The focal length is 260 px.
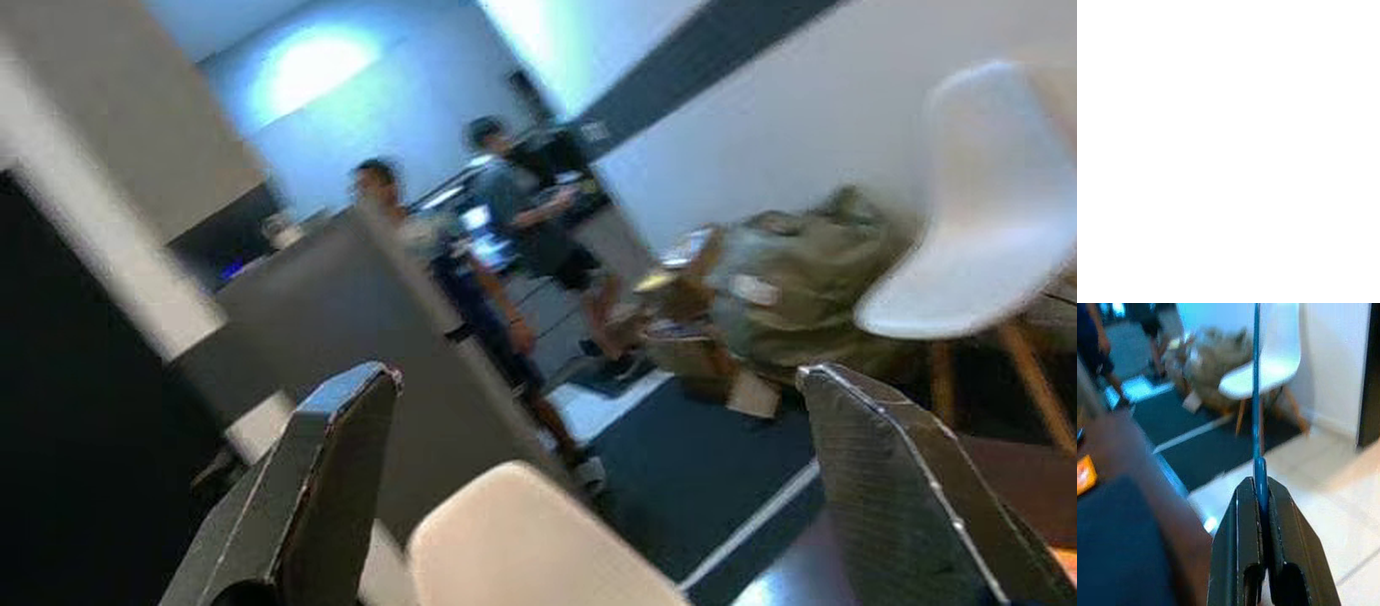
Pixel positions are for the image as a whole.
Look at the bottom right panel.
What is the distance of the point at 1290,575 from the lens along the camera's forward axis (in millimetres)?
66

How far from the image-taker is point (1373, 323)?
1.037m

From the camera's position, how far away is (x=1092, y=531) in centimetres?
26.0

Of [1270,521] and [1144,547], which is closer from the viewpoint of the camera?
[1270,521]

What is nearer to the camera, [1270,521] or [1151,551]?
[1270,521]

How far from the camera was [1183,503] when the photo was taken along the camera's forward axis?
1.018 ft

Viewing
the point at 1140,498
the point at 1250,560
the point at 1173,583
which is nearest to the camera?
the point at 1250,560

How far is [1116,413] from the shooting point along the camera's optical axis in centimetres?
62.5

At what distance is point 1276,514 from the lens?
0.080 metres

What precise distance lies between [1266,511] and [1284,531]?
0.014m

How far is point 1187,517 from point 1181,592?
0.089 metres

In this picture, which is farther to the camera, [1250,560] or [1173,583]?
[1173,583]

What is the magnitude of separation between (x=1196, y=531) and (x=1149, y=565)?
2.70 inches

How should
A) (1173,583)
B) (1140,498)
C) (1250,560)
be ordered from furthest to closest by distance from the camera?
(1140,498)
(1173,583)
(1250,560)

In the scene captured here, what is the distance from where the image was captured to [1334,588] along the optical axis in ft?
0.211

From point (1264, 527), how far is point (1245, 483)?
18mm

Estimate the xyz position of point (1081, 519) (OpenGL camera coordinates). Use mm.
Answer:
(-157, -70, -279)

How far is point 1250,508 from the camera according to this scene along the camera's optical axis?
0.269 ft

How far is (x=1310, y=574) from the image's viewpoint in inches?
2.53

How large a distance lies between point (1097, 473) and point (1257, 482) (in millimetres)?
387

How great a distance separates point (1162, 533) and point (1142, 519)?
0.99 inches

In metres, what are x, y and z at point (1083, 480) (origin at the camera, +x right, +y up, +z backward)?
(-0.210, -0.037, -0.377)

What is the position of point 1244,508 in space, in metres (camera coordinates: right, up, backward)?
(0.005, -0.017, -0.081)
